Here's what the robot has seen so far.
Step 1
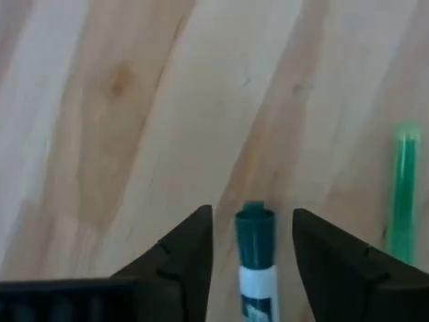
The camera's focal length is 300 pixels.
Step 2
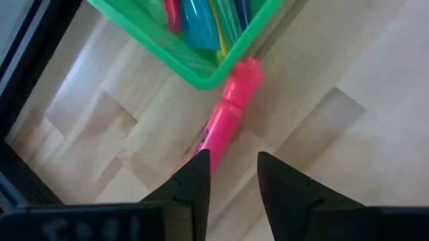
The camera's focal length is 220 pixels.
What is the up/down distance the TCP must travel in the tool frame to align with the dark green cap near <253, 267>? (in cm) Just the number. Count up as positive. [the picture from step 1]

-2.5

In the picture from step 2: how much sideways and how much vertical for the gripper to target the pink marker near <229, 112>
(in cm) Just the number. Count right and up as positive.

[-0.2, +1.9]

